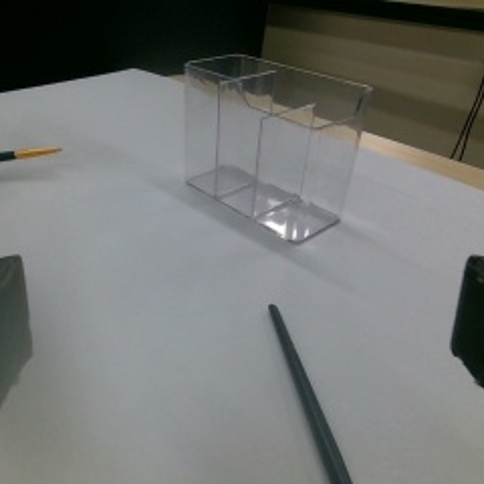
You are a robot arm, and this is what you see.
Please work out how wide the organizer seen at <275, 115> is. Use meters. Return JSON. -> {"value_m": 0.133}
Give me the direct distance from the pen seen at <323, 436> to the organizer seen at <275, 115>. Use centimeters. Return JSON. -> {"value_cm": 18.7}
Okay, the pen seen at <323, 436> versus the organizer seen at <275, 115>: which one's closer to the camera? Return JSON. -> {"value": "pen"}
